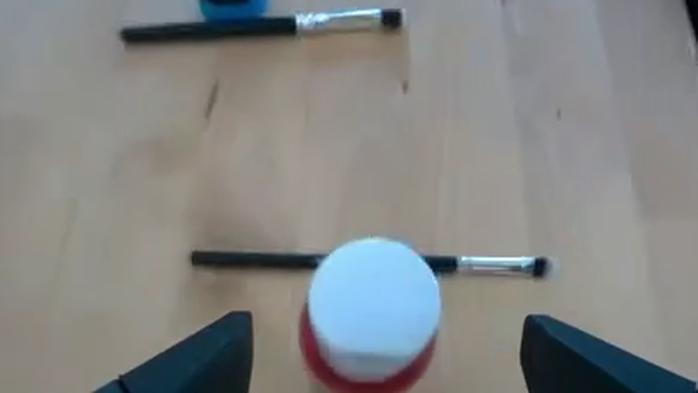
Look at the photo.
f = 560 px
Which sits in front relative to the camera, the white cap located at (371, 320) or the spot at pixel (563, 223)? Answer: The white cap located at (371, 320).
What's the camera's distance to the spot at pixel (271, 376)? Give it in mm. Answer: 198 millimetres.
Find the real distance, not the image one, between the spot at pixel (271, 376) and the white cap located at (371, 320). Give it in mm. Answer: 103 millimetres.
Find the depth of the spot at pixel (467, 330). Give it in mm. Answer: 209 millimetres.
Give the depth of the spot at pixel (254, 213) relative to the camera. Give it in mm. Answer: 229 millimetres.
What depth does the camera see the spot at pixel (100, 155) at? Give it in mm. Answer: 240 millimetres.
